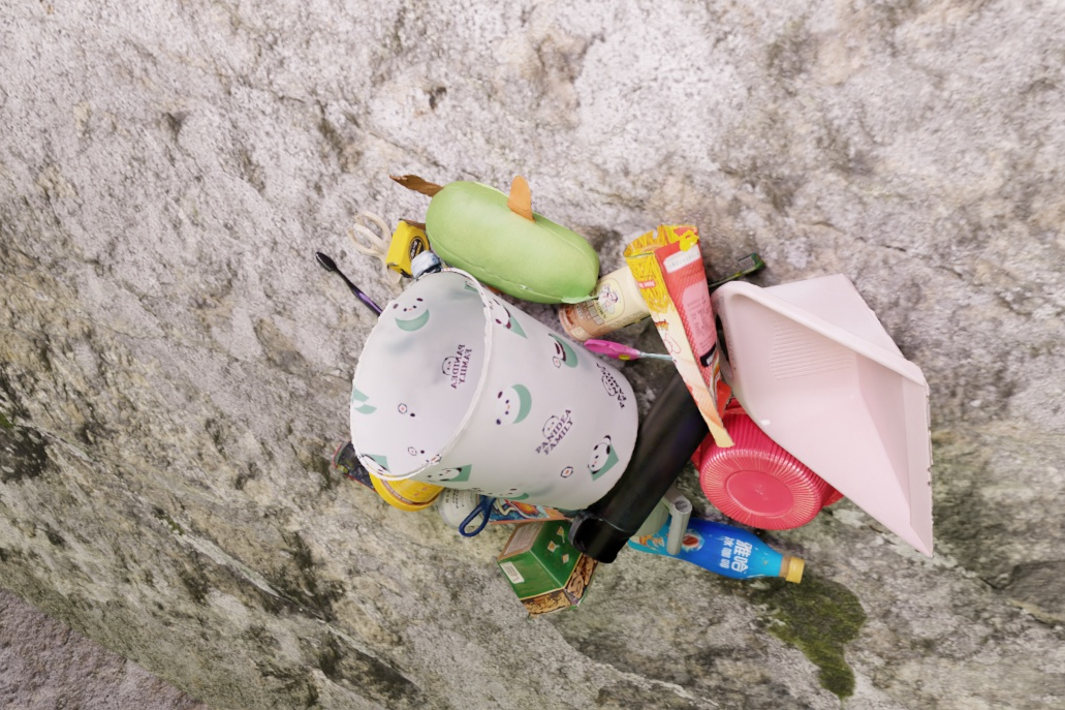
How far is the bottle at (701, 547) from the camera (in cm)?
122.2
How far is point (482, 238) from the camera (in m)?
0.96
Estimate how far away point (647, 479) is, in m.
1.04
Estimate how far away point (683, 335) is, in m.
0.91
